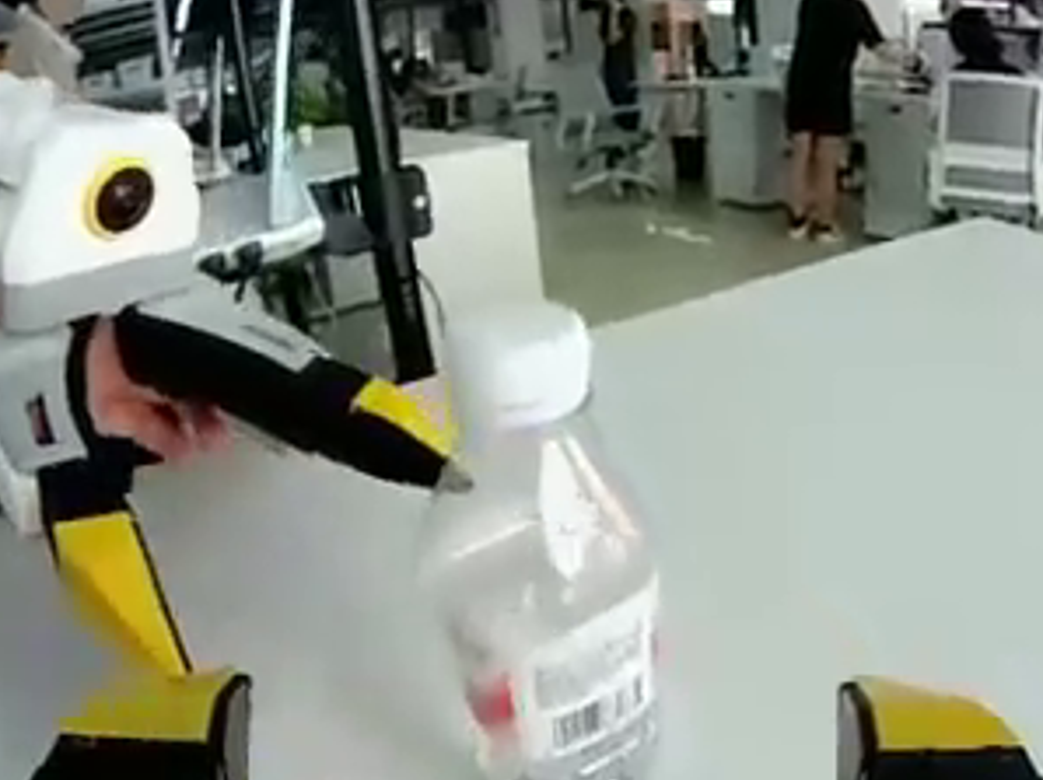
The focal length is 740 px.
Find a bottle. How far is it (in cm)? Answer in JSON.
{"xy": [537, 554], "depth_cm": 16.2}
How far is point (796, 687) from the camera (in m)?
0.26
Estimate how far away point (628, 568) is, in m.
0.17
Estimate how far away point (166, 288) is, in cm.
23.4
